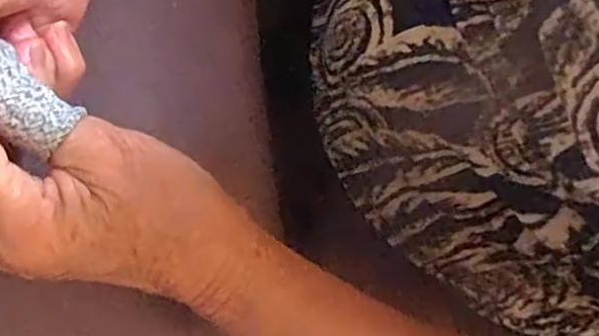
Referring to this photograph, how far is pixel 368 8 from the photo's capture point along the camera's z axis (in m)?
0.317

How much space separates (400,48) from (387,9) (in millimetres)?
20

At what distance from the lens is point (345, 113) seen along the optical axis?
0.344 meters

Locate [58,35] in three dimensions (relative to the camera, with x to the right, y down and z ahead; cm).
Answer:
(-10.0, -5.5, 26.6)

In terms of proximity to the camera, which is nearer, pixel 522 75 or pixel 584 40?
pixel 584 40

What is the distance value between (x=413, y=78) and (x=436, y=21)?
27mm

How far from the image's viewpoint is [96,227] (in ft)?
0.704

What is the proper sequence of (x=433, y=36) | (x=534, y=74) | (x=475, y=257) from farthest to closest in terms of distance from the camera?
1. (x=475, y=257)
2. (x=433, y=36)
3. (x=534, y=74)

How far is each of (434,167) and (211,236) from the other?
122 mm

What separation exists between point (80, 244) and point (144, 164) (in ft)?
0.113

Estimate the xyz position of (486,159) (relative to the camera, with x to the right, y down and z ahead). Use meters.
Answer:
(0.076, -0.004, 0.294)

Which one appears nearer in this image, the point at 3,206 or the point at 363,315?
the point at 3,206

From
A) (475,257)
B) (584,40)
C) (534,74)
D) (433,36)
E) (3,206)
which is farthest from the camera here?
(475,257)

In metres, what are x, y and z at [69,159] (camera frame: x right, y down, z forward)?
(-0.078, -0.003, 0.218)

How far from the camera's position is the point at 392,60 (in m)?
0.310

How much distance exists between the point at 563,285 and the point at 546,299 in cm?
1.2

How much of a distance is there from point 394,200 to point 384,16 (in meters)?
0.089

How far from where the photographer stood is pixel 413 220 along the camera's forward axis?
0.339 metres

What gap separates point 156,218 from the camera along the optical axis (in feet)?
0.725

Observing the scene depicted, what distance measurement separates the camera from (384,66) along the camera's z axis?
12.32 inches

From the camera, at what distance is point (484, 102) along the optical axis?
0.292 m

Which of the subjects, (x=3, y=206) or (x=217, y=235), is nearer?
(x=3, y=206)

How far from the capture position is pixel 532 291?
1.083 ft
